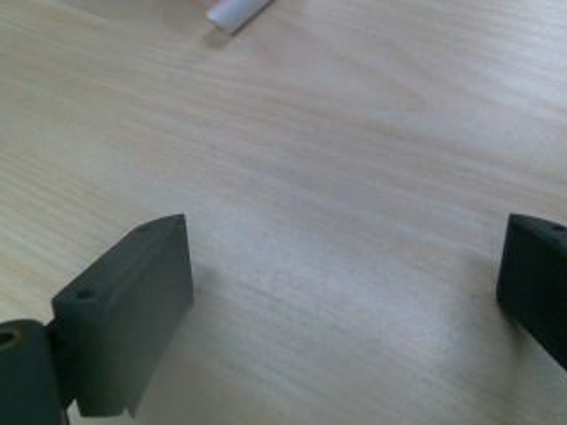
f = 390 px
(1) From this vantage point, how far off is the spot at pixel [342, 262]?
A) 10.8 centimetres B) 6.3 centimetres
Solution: A) 10.8 centimetres
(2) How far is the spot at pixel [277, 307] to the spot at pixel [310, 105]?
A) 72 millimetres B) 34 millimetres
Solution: A) 72 millimetres
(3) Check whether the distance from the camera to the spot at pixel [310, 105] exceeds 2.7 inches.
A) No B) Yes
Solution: B) Yes
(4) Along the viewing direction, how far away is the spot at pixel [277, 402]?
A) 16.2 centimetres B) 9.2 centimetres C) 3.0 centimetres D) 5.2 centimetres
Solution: B) 9.2 centimetres
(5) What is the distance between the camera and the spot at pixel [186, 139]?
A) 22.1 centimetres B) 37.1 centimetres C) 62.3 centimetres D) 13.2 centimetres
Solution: D) 13.2 centimetres
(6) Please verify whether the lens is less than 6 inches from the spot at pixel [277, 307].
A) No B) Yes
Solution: B) Yes
